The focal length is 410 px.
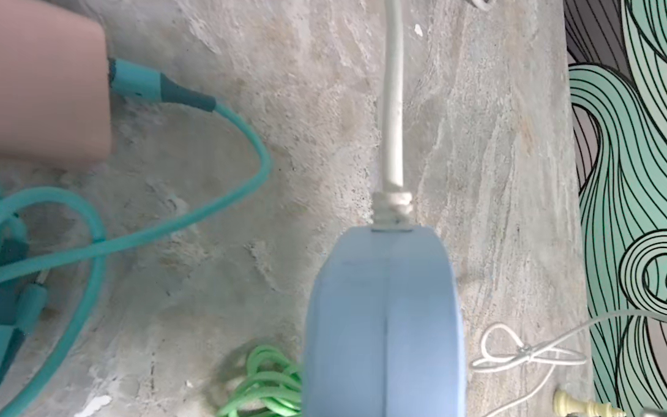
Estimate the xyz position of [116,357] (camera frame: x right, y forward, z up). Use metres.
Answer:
(-0.075, 0.150, -0.050)

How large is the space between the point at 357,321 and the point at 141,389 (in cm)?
11.7

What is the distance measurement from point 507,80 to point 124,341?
0.364 m

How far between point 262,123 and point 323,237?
0.059 metres

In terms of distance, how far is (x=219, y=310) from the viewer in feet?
0.577

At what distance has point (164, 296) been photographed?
0.163 m

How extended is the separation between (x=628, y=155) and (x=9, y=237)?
0.622 meters

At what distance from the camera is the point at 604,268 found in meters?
0.535

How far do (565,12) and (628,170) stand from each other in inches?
8.75

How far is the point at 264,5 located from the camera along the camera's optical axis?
21.2 centimetres

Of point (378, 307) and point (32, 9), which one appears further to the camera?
point (32, 9)

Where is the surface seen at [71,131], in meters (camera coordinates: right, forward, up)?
(-0.074, 0.131, 0.019)

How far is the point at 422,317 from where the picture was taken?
0.072 meters

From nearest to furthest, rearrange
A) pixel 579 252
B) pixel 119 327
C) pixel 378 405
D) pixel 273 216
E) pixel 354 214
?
1. pixel 378 405
2. pixel 119 327
3. pixel 273 216
4. pixel 354 214
5. pixel 579 252

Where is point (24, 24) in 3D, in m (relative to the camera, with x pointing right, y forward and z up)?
(-0.082, 0.128, 0.045)

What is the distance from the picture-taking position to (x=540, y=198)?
1.347ft

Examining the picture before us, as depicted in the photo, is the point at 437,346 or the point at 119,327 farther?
the point at 119,327

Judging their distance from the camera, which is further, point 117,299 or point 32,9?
point 117,299

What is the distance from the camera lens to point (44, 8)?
132 millimetres

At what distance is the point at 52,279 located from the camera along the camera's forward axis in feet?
0.468

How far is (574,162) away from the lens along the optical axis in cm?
48.9

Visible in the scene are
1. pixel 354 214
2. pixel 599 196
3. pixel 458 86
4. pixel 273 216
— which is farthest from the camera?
pixel 599 196

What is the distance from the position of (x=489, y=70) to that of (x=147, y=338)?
1.077ft
